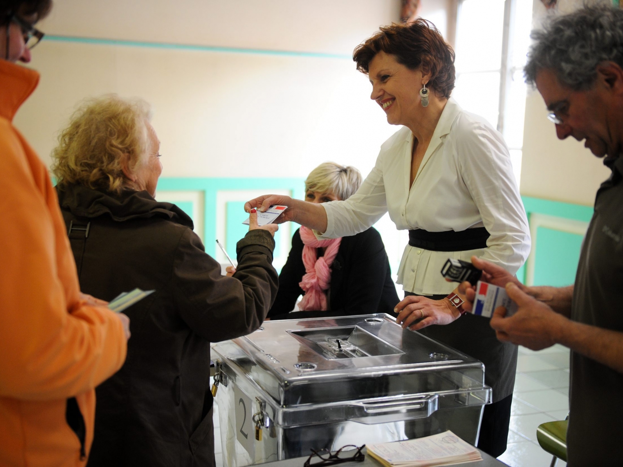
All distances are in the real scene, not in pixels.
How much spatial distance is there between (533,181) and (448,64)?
2715 mm

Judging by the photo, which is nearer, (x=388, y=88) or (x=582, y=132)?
(x=582, y=132)

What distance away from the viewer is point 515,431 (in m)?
3.24

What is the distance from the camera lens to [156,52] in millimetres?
4707

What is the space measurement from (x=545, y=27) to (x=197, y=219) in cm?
406

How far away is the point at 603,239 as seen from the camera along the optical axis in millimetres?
1147

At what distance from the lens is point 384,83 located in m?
2.05

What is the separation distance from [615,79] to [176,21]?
422cm

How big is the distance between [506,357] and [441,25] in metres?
4.30

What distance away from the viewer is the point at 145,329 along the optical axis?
1421 mm

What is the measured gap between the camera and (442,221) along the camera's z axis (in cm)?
190

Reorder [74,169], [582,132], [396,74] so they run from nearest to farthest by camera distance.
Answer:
[582,132] → [74,169] → [396,74]

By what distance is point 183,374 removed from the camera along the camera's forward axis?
4.97 ft

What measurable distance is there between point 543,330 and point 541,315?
3cm

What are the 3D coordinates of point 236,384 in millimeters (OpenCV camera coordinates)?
(-235, 472, 1817)

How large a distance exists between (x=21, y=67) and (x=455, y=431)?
1.43m

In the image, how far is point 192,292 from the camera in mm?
1416

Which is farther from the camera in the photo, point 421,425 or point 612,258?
point 421,425

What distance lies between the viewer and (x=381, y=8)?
530cm

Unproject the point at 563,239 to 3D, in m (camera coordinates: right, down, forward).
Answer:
(1.82, 0.04, 4.18)

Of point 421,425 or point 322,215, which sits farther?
point 322,215

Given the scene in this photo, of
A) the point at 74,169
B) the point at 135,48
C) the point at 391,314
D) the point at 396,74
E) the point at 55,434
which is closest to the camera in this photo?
the point at 55,434

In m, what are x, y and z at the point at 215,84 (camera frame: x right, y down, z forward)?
(-0.81, -1.26, 4.89)
